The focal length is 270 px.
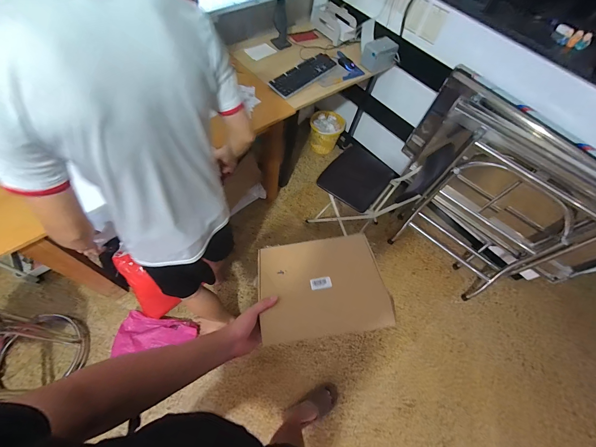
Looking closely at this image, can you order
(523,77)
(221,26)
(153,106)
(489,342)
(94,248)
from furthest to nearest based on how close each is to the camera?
1. (221,26)
2. (489,342)
3. (523,77)
4. (94,248)
5. (153,106)

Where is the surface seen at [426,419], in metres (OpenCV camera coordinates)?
(0.637, 0.971, 1.350)

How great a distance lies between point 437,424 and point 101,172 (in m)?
1.74

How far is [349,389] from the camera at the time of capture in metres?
1.36

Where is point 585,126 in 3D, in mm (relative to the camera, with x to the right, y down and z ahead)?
(1243, -420, 1178)

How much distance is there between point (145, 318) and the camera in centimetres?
136.7

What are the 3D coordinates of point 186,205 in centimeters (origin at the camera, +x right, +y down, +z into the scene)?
(-28.4, -4.6, 69.4)

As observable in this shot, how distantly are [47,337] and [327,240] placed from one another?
147.8 centimetres

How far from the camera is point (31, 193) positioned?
501mm

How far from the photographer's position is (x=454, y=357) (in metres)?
1.51

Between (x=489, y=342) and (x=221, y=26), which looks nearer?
(x=489, y=342)

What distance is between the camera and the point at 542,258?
129.0 centimetres

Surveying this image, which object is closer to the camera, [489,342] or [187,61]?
[187,61]

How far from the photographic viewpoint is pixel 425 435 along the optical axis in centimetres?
132.1

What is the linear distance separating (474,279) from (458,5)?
4.897 ft

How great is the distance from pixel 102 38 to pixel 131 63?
44mm

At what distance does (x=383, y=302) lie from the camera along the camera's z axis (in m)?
0.71

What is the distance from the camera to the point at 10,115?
0.40 m

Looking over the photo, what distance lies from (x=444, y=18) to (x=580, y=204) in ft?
3.35

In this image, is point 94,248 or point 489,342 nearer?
point 94,248

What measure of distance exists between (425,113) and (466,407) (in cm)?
159.6

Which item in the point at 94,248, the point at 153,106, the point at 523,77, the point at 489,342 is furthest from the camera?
the point at 489,342

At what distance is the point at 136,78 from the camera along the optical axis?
45.8 centimetres
